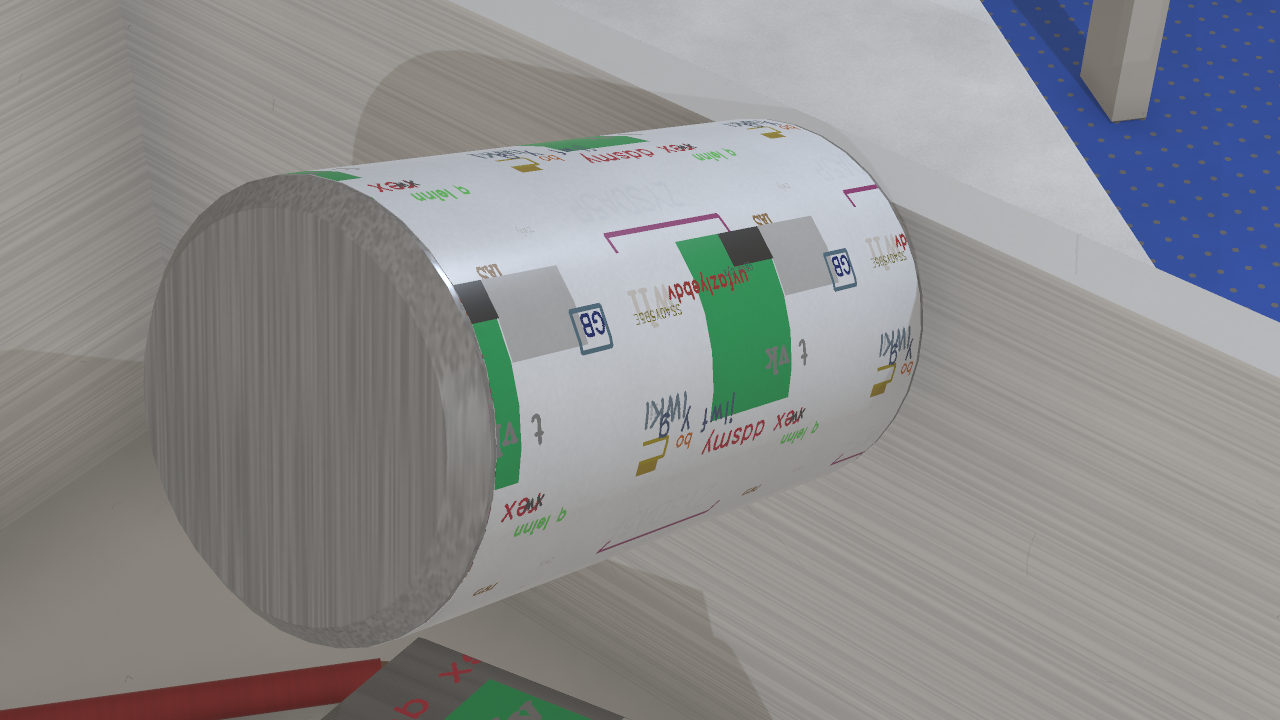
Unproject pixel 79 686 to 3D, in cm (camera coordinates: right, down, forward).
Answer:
(-13.2, 7.7, 49.9)

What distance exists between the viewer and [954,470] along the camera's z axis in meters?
0.392

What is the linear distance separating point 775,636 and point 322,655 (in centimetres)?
11.8

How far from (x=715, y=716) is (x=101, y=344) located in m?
0.183

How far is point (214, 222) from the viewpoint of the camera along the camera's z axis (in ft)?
0.952

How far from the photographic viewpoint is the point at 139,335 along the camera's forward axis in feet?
1.796

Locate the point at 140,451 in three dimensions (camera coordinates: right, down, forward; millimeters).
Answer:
(-132, 24, 560)

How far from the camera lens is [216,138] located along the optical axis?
1.628 feet

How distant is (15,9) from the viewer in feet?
1.540

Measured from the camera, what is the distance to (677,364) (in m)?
0.304

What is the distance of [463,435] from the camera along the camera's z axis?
271 millimetres

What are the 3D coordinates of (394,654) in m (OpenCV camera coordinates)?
(-0.059, 0.071, 0.508)

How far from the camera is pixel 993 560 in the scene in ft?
1.306

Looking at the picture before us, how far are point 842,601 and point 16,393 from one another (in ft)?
0.712

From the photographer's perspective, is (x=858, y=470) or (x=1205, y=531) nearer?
(x=1205, y=531)

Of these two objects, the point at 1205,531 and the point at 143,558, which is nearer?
the point at 1205,531

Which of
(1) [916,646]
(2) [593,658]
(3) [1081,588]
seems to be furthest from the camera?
(2) [593,658]

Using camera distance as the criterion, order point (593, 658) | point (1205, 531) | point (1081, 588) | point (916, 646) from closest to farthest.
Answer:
point (1205, 531), point (1081, 588), point (916, 646), point (593, 658)

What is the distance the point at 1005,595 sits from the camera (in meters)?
0.401

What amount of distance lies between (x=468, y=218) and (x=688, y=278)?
0.040 meters

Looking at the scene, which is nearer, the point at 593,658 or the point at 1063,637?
the point at 1063,637

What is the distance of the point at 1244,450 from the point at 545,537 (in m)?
0.125

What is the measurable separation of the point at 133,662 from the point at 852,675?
0.176 metres
